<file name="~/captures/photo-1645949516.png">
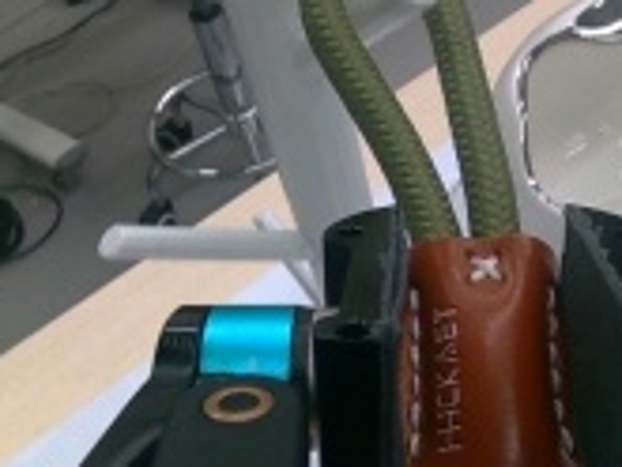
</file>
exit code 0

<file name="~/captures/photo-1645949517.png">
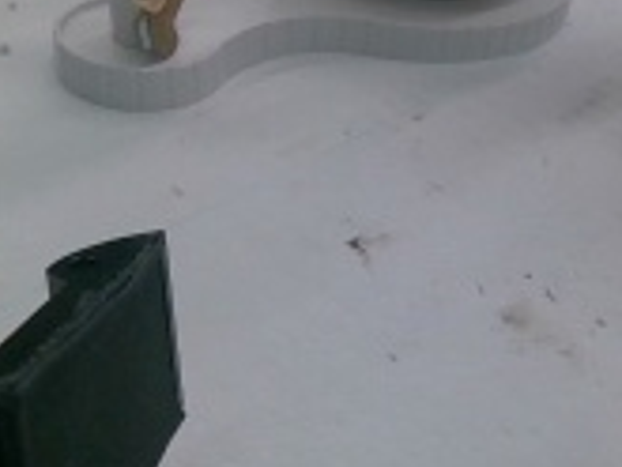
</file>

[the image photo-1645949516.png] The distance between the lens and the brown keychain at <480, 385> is 0.098 metres.
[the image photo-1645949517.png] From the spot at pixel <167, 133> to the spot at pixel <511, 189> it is 0.116 metres.
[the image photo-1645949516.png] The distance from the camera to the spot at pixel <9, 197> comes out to 1.462 metres.
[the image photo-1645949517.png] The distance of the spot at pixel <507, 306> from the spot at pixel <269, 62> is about 0.144 metres.
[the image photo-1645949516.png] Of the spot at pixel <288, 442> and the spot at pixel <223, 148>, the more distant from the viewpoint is the spot at pixel <223, 148>.
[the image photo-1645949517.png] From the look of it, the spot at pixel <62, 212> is 0.244 metres from the camera.
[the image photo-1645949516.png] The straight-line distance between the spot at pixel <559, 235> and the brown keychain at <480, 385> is 0.169 metres.
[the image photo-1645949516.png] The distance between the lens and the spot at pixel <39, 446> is 0.342 metres.
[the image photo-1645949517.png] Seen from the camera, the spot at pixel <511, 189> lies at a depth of 0.272 metres.
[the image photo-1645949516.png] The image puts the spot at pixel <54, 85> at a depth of 1.712 metres.
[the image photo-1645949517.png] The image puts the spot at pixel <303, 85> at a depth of 0.310 metres.
